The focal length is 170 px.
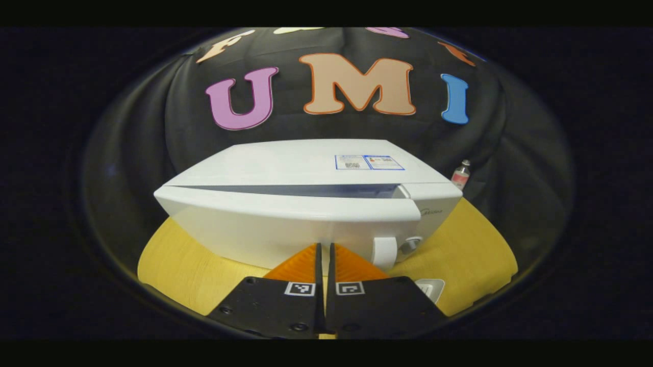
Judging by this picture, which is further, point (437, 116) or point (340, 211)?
point (437, 116)

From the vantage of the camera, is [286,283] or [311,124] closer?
[286,283]

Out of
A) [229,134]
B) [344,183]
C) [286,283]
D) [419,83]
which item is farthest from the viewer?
[229,134]

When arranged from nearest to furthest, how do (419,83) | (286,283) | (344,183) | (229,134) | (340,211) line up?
(286,283), (340,211), (344,183), (419,83), (229,134)

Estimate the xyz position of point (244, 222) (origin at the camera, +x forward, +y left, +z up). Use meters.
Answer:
(0.129, 0.074, -0.037)

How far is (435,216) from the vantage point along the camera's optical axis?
146 millimetres

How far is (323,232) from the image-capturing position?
12.6cm

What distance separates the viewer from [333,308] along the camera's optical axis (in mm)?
55

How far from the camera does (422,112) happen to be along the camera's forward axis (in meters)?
0.40

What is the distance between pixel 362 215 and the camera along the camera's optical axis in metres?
0.11

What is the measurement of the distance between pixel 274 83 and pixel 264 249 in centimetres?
49.4

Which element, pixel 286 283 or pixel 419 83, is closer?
pixel 286 283

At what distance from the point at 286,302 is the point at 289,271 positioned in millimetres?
35

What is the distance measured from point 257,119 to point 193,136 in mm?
333

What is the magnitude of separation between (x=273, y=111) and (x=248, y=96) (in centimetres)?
11.6

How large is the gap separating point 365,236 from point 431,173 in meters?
0.12

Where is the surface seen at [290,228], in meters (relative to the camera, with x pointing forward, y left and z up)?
(0.127, 0.030, -0.040)

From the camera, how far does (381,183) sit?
5.75 inches

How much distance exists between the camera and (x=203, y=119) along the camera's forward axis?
17.84 inches

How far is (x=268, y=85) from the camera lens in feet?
1.27

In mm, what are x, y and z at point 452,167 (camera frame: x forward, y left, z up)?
(492, -489, 79)

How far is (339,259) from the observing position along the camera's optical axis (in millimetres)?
111

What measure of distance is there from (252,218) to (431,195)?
0.16 meters
